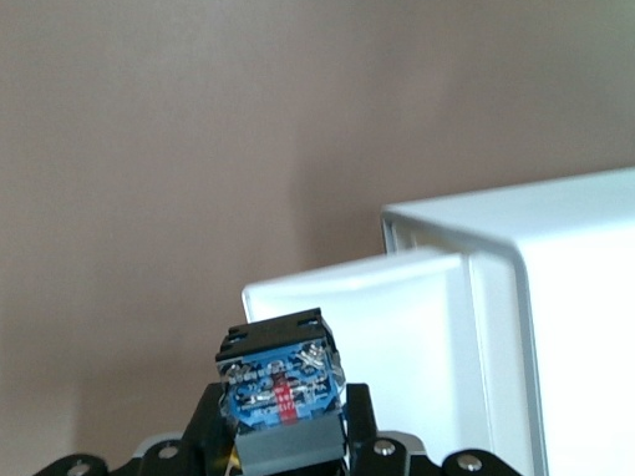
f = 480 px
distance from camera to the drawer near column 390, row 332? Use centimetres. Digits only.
36.6
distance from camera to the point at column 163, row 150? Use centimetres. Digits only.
47.3
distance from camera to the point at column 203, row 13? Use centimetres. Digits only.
45.9
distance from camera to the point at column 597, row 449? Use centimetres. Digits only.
27.6
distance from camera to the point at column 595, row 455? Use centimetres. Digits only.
27.7
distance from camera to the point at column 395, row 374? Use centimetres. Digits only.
37.2
